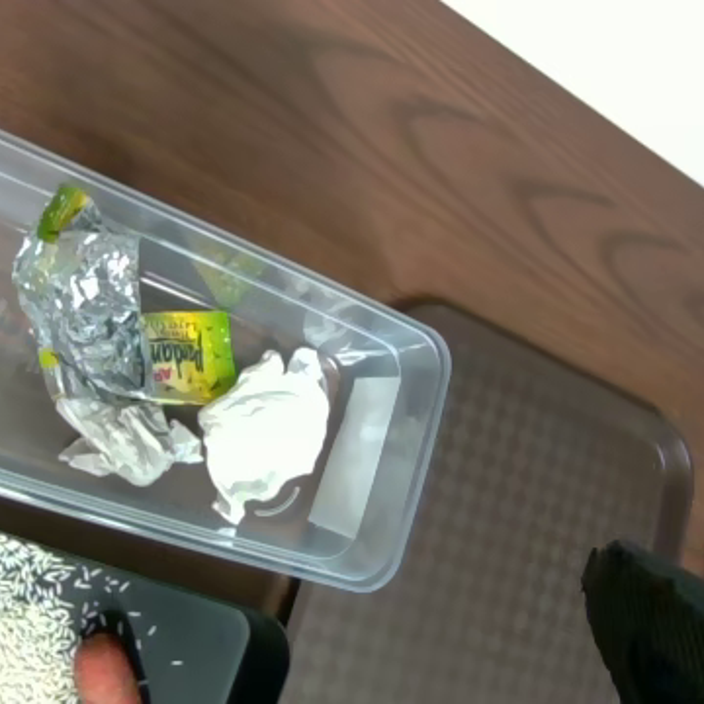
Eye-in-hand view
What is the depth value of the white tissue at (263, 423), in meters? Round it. Close to 0.35 m.
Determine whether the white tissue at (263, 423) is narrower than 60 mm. Nope.
